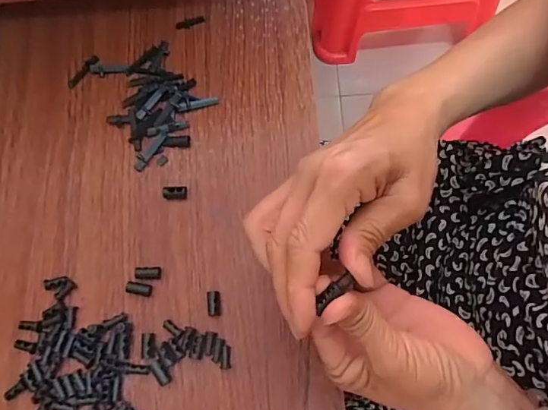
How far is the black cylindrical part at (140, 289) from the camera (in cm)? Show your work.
Opposite edges: (125, 285), (152, 291)
True size: about 2.1 cm
Size in the image = sqrt((152 - 125)^2 + (291 - 285)^2) = 28 px
Focal length: about 450 px
Distance = focal length * true size / size in the image = 450 * 2.1 / 28 = 33.8 cm
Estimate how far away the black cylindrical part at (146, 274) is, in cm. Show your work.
Opposite edges: (134, 273), (162, 273)
True size: about 2.2 cm
Size in the image = 162 - 134 = 28 px
Distance = focal length * true size / size in the image = 450 * 2.2 / 28 = 35.4 cm
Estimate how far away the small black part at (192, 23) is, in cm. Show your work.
Opposite edges: (175, 25), (205, 20)
True size: about 2.8 cm
Size in the image = sqrt((205 - 175)^2 + (25 - 20)^2) = 30 px
Distance = focal length * true size / size in the image = 450 * 2.8 / 30 = 42.0 cm
